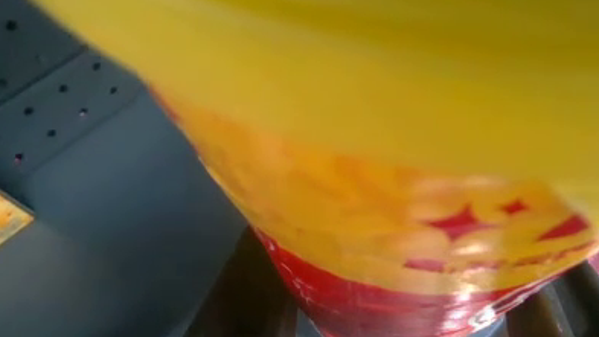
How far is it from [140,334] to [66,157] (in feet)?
0.421

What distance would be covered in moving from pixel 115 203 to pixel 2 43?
0.106 m

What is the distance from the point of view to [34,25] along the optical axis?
0.974 feet

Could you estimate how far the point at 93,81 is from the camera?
13.47 inches

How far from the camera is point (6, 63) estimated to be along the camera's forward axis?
0.298m

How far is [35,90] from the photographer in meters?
0.318

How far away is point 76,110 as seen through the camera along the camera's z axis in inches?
13.56

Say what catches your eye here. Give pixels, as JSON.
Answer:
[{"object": "chips can", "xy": [403, 240]}]

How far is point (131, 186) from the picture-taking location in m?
0.336

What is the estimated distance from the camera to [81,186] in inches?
13.21

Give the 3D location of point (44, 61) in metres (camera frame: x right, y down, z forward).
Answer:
(-0.147, -0.061, 0.313)

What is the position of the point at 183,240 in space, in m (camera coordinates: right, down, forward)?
(-0.071, 0.045, 0.317)

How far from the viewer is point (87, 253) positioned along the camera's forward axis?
0.316m

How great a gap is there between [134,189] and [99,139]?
0.047m

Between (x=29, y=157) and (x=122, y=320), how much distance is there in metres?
0.122
